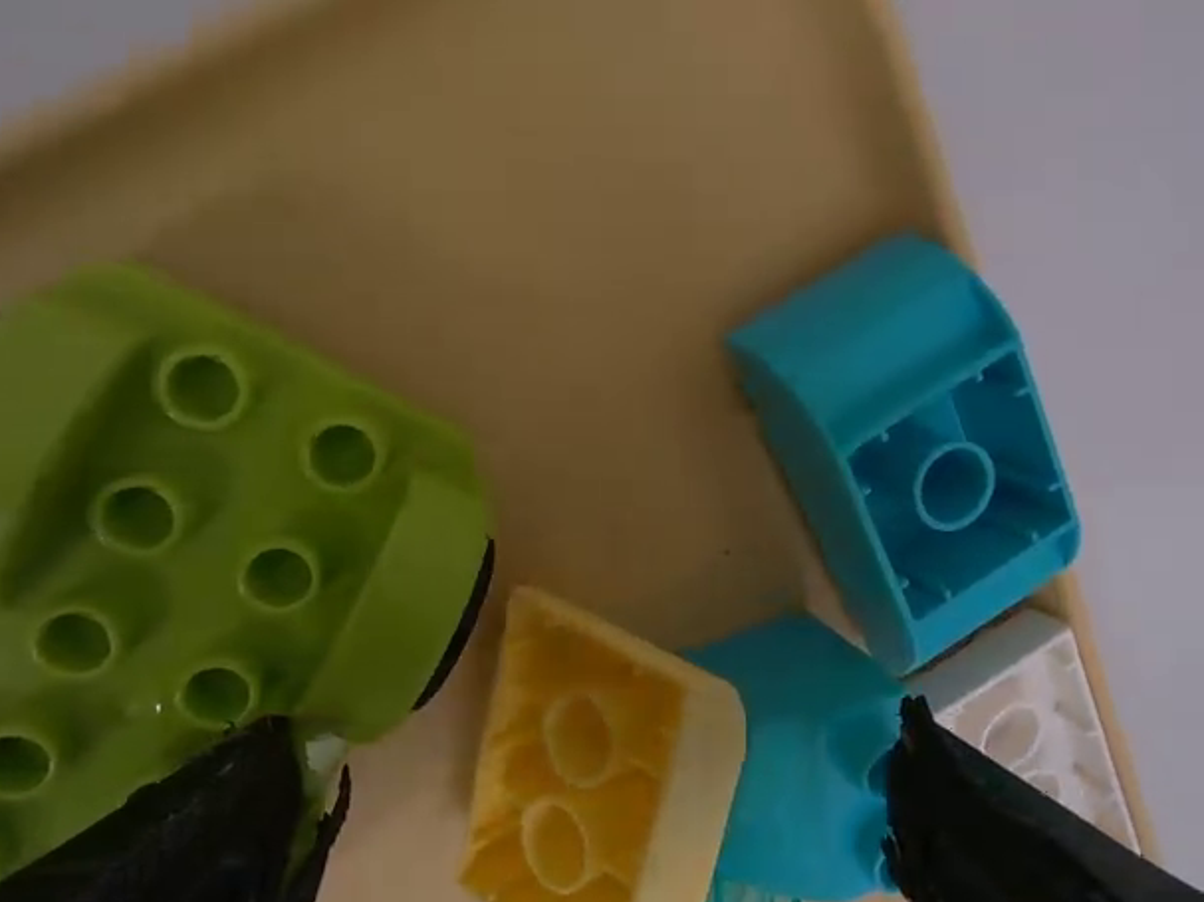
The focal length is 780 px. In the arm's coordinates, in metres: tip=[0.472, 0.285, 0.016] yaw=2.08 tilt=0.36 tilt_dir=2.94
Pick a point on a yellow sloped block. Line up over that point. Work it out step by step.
Yellow sloped block: pixel (600, 762)
Where the gripper would land: (567, 715)
Gap right in the picture: about 0.004 m
Gap up in the picture: about -0.006 m
Picture right, in the arm's axes = (cos(yaw), sin(yaw)) = (cos(2.08), sin(2.08)) = (-0.487, 0.873)
Picture up, in the arm's axes = (-sin(yaw), cos(yaw)) = (-0.873, -0.487)
Move = gap right * picture right + gap up * picture up = 0.004 * (-0.487, 0.873) + (-0.006) * (-0.873, -0.487) = (0.003, 0.006) m
Target = tip + move = (0.472, 0.285) + (0.003, 0.006) = (0.475, 0.291) m
Length of the move = sqrt(0.003^2 + 0.006^2) = 0.007 m
Lined up already (within 0.02 m)? 0.007 < 0.02, so yes
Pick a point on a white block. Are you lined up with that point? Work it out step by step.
White block: pixel (1036, 724)
Where the gripper would land: (567, 715)
Gap right in the picture: about 0.089 m
Gap up in the picture: about -0.017 m
Picture right, in the arm's axes = (cos(yaw), sin(yaw)) = (cos(2.08), sin(2.08)) = (-0.487, 0.873)
Picture up, in the arm's axes = (-sin(yaw), cos(yaw)) = (-0.873, -0.487)
Move = gap right * picture right + gap up * picture up = 0.089 * (-0.487, 0.873) + (-0.017) * (-0.873, -0.487) = (-0.029, 0.086) m
Target = tip + move = (0.472, 0.285) + (-0.029, 0.086) = (0.443, 0.371) m
Length of the move = sqrt((-0.029)^2 + 0.086^2) = 0.091 m
Lined up (within 0.02 m)? 0.091 >= 0.02, so no
